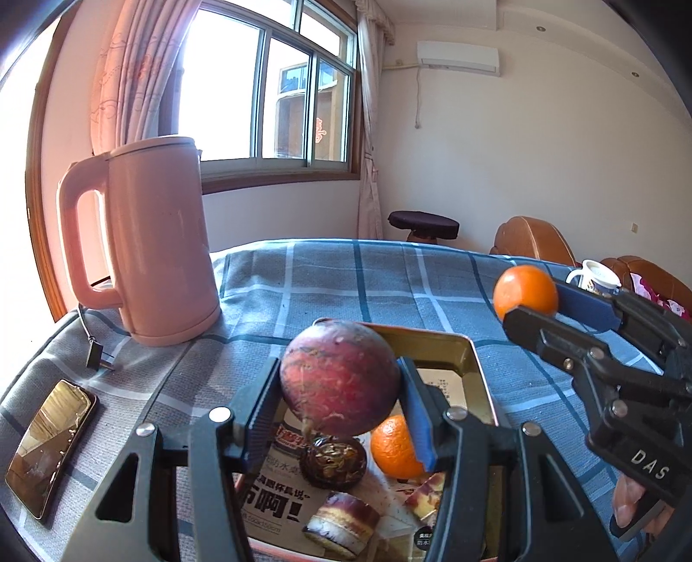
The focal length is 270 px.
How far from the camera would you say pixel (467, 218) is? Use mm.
2248
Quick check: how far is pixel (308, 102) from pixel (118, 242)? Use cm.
184
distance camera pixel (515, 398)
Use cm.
21
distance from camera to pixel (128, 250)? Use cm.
21
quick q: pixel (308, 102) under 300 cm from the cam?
yes
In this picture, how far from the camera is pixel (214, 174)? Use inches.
42
